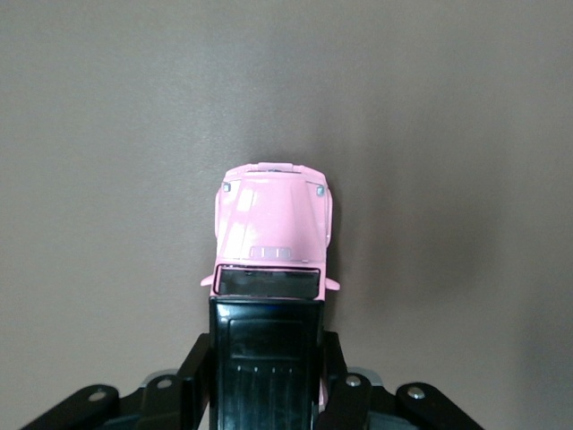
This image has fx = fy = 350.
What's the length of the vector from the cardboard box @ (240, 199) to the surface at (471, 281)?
no cardboard box visible
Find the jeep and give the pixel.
(272, 227)
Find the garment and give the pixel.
not in the image
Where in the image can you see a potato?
not in the image
